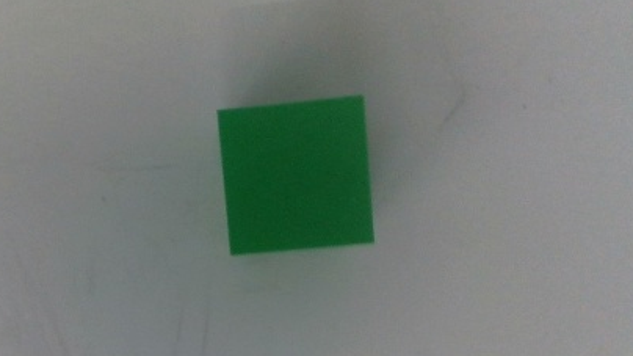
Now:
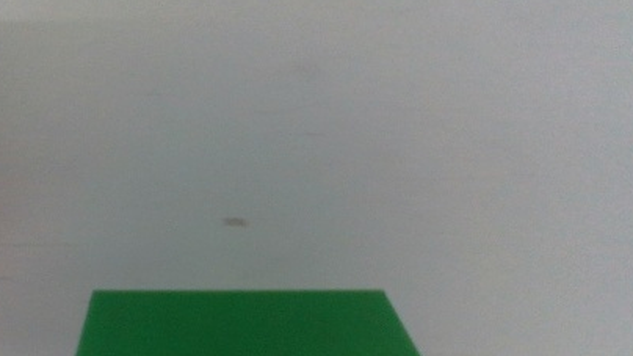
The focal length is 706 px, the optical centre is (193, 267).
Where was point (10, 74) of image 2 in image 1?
out of view
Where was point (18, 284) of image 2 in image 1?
out of view
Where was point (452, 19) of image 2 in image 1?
out of view
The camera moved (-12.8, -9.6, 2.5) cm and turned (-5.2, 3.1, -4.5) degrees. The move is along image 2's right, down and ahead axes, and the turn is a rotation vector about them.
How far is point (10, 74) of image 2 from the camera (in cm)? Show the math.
Same point in image 1: out of view, so can't triangulate
Depth by eye ≈ 24.6 cm
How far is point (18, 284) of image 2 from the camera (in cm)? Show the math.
Same point in image 1: out of view, so can't triangulate
Depth by eye ≈ 25.5 cm
